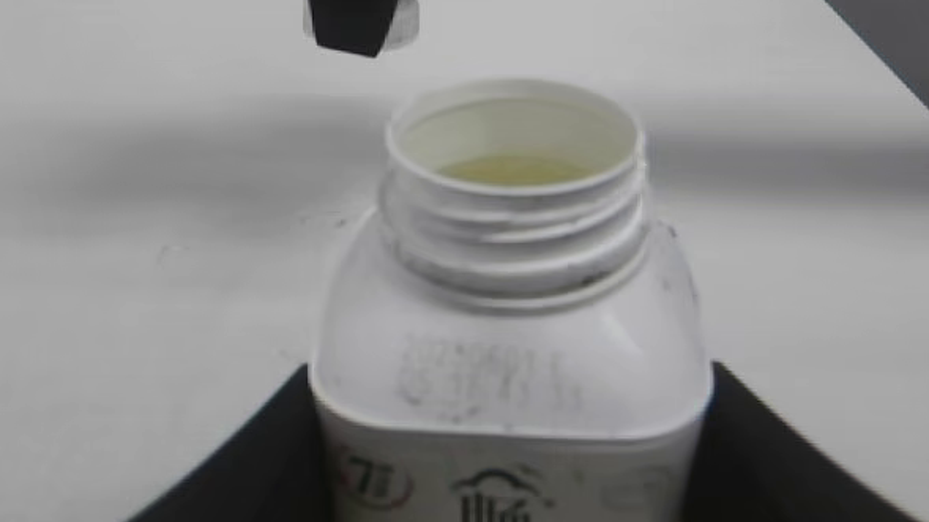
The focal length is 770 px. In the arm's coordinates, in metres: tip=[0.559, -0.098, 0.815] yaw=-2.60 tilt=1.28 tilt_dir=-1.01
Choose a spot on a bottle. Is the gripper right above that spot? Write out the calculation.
Bottle: pixel (511, 376)
Spot straight below the gripper: (509, 422)
Offset right in the picture ≈ 0.000 m
Offset up in the picture ≈ -0.009 m (measured parallel to the ground, though from here the point appears above the landing spot)
Picture right, in the arm's axes = (cos(yaw), sin(yaw)) = (cos(-2.60), sin(-2.60)) = (-0.857, -0.516)
Picture up, in the arm's axes = (-sin(yaw), cos(yaw)) = (0.516, -0.857)
Move = offset right · picture right + offset up · picture up = 0.000 · (-0.857, -0.516) + (-0.009) · (0.516, -0.857) = (-0.005, 0.008) m
Target = tip + move = (0.559, -0.098) + (-0.005, 0.008) = (0.554, -0.090) m
Length of the move = √((-0.005)² + 0.008²) = 0.009 m
Lined up (within 0.02 m)? 0.009 < 0.02, so yes
